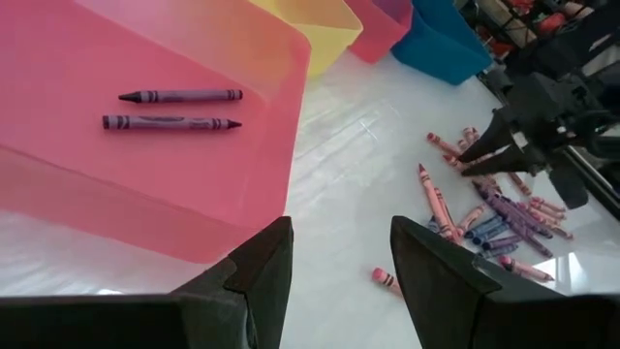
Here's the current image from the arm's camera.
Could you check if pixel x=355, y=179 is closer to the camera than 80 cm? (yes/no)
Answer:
yes
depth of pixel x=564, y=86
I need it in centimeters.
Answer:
32.1 cm
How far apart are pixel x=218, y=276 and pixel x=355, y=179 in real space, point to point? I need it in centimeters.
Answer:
24.5 cm
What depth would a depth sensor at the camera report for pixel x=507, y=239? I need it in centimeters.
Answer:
37.9 cm
